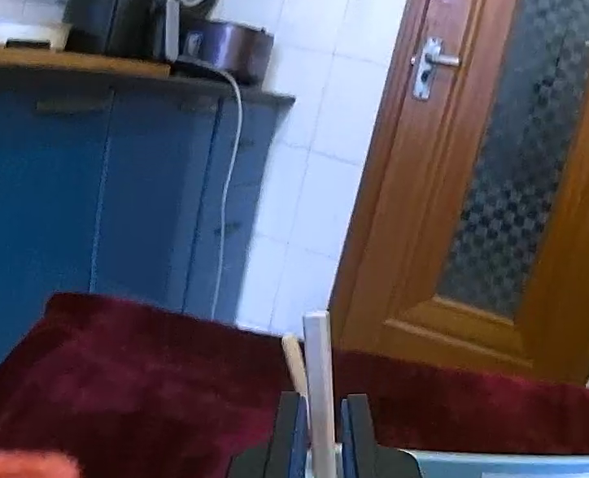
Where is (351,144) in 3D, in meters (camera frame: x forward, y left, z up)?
(1.441, -0.164, 0.276)

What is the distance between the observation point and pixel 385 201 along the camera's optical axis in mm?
1416

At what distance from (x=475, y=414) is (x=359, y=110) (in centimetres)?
115.5

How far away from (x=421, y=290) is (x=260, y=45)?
0.84 metres

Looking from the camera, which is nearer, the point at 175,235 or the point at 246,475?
the point at 246,475

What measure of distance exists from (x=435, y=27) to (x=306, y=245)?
758 mm

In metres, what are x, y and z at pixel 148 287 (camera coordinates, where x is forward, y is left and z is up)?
(1.052, 0.316, -0.101)

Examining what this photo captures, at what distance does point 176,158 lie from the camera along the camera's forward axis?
3.308ft

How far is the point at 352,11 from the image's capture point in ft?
4.45

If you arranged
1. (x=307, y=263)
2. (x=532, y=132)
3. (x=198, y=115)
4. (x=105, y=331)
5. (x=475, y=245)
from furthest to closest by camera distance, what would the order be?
(x=307, y=263), (x=475, y=245), (x=532, y=132), (x=198, y=115), (x=105, y=331)

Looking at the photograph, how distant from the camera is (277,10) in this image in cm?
142.2

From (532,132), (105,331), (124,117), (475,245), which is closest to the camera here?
(105,331)

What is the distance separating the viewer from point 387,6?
52.02 inches

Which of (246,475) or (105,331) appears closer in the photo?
(246,475)

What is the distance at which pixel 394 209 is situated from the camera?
1.41m

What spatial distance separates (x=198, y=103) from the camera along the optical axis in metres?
1.02

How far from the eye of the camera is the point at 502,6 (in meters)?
1.20

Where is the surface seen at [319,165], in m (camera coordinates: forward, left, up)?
(1.486, -0.072, 0.219)

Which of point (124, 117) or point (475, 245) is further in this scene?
point (475, 245)

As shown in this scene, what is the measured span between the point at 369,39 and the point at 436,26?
0.20 metres

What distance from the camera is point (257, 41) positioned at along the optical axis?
1.28 metres

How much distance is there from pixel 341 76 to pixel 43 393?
1.29 m

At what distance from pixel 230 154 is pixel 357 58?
1.571 ft
